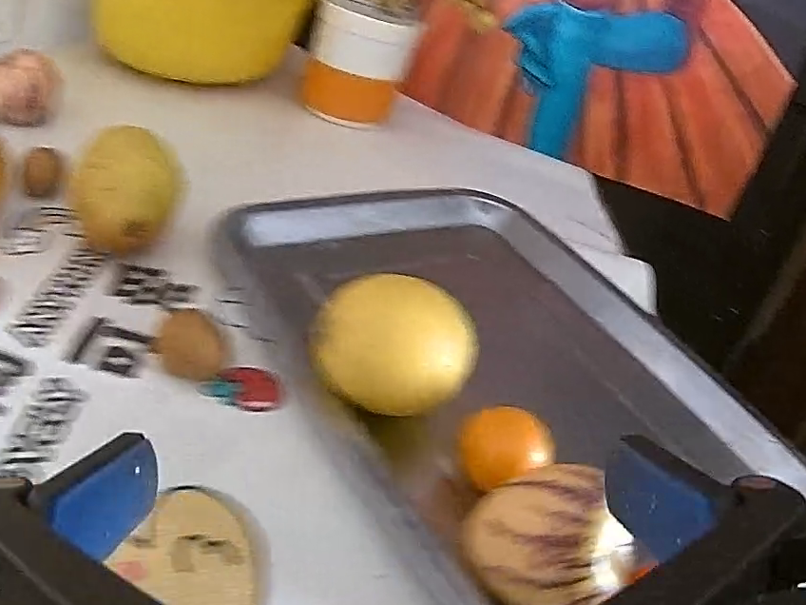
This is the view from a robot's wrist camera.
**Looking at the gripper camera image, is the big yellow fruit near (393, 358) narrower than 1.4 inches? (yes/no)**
No

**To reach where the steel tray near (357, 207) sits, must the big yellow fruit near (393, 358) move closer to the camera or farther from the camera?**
farther

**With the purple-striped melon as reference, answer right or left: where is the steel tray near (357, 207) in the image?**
left

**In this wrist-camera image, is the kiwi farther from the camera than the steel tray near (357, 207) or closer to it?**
closer

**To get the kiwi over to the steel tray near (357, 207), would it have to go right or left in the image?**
right

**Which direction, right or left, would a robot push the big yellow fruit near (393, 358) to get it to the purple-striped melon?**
right

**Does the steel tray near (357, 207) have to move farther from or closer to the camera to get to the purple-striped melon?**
closer

